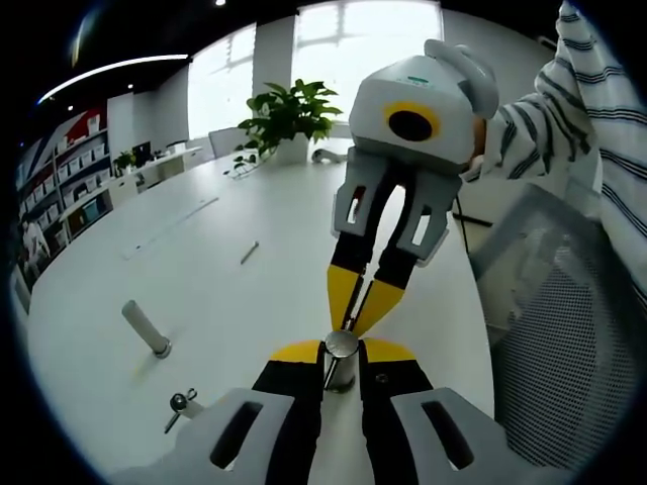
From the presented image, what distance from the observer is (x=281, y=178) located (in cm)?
61.9

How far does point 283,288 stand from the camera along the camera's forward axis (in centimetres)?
24.0

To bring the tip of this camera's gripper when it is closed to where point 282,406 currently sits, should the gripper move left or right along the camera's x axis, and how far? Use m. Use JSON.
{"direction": "left", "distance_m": 0.021}

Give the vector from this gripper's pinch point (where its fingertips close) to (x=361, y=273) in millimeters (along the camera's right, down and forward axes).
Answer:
(12, -42, 21)

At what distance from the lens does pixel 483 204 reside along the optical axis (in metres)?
1.97

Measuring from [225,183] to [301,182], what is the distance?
0.26 meters

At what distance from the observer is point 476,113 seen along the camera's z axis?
8.8 cm

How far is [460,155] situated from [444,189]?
32mm

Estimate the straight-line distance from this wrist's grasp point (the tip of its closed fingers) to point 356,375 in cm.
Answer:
6.2

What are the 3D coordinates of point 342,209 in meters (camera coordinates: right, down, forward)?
(0.003, -0.025, 0.141)

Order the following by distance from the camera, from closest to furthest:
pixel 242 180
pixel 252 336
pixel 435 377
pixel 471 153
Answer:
pixel 471 153, pixel 435 377, pixel 252 336, pixel 242 180

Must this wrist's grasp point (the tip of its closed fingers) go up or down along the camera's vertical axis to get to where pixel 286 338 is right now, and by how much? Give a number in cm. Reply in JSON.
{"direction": "down", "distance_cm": 2.8}

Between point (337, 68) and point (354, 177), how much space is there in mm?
2619

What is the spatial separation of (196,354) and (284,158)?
2.599 feet

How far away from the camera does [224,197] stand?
1.622ft

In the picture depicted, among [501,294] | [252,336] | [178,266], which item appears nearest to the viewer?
[252,336]

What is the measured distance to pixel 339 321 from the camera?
0.14 m

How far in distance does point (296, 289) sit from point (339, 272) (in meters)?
0.12

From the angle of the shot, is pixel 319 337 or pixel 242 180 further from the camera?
pixel 242 180

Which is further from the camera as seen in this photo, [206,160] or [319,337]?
[206,160]

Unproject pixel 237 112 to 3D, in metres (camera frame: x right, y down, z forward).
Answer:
(-1.535, -2.049, 2.531)

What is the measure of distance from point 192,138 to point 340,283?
176.21 inches

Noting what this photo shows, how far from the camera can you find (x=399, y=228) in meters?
0.13

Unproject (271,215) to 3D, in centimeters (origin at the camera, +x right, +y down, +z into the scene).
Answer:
(-12.8, -6.0, 39.9)

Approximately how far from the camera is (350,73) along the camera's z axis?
1826mm

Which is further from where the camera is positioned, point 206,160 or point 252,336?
point 206,160

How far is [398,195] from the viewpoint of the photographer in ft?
1.69
